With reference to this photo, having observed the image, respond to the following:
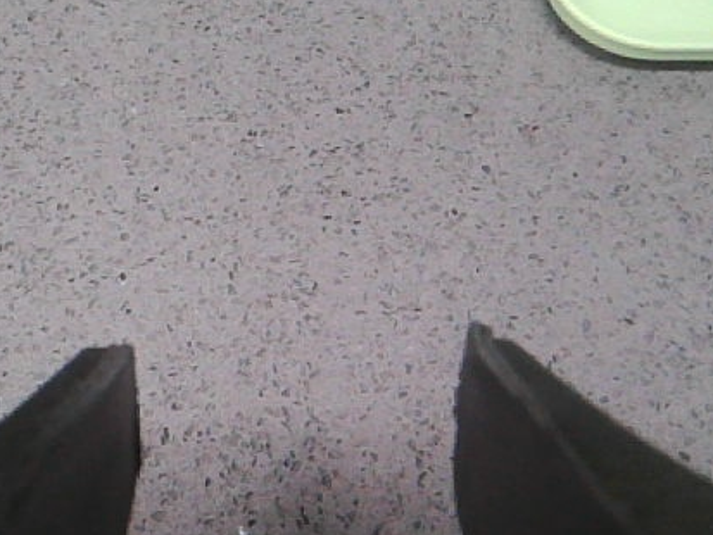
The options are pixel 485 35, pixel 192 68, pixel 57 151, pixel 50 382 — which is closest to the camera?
pixel 50 382

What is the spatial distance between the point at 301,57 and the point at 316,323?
103 millimetres

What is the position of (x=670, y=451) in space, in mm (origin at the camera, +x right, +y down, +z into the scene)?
(85, 49, 242)

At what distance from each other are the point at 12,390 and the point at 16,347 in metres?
0.013

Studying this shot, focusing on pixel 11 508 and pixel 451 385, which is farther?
pixel 451 385

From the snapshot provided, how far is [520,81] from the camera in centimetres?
30.1

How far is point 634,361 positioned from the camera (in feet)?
0.833

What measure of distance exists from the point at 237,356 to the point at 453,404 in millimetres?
61

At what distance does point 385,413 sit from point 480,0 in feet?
0.546

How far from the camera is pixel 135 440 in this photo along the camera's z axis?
121mm

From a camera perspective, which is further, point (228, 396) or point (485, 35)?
point (485, 35)

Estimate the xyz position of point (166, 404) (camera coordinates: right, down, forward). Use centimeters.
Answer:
(-5.2, 3.7, 23.1)

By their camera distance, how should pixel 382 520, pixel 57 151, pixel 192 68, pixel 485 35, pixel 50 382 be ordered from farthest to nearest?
pixel 485 35, pixel 192 68, pixel 57 151, pixel 382 520, pixel 50 382

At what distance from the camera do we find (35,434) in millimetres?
89

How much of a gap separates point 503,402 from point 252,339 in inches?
5.81

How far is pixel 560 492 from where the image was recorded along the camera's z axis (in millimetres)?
89

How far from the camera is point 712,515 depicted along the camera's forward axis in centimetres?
7.7

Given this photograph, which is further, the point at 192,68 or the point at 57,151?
the point at 192,68

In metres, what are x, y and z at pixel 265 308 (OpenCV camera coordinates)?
(-0.027, 0.012, 0.248)

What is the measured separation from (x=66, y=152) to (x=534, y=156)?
154 millimetres

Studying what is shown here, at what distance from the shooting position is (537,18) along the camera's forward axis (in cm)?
31.6

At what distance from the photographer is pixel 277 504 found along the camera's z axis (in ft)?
0.730

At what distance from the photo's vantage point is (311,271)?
10.05 inches
